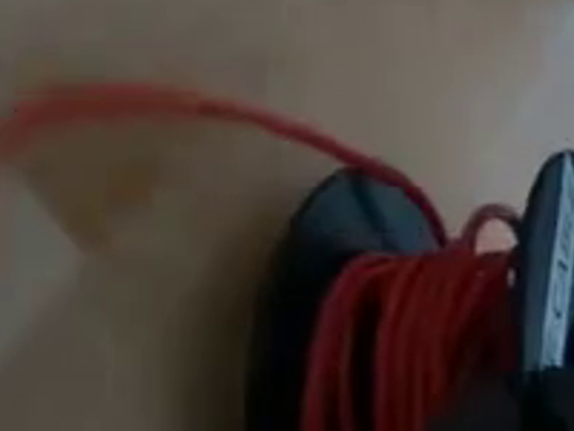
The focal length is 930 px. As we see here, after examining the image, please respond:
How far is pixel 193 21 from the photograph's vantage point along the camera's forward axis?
0.428ft

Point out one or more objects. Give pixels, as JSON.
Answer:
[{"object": "thin red wire", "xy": [383, 349]}]

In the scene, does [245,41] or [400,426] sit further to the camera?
[245,41]

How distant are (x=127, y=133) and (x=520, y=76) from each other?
98mm

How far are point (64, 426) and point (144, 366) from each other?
0.013m

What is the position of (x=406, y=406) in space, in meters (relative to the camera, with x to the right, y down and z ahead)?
(0.015, 0.024, 0.116)

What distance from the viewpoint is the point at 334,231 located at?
5.44 inches

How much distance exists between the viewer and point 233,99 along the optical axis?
13.5 cm

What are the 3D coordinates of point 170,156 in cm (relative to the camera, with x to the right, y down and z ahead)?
(-1.5, -0.8, 12.7)

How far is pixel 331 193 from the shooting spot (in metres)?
0.141

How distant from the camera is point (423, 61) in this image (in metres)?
0.167

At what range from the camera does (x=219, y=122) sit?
13.2 cm

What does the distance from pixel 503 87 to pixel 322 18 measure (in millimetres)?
53

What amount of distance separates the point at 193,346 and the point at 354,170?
3.9 cm

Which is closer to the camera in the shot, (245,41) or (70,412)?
(70,412)

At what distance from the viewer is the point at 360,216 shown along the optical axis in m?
0.144

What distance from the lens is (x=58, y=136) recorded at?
0.115m
